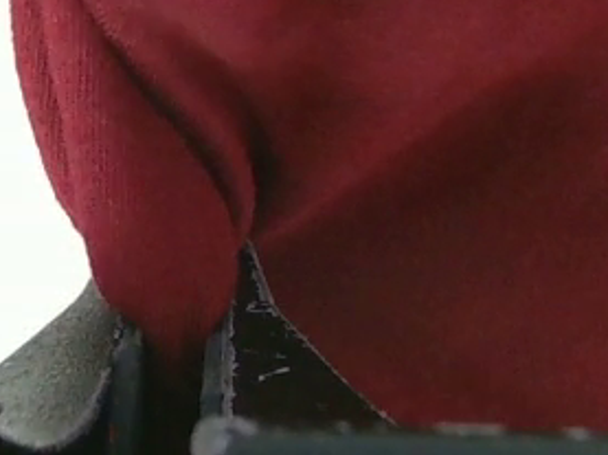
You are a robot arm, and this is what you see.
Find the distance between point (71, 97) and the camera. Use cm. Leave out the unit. 11.6
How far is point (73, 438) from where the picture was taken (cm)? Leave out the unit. 6.3
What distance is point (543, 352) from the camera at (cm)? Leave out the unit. 16.3
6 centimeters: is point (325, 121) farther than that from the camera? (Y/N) Y
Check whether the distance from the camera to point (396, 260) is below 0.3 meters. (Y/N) Y
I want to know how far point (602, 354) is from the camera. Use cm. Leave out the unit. 16.4
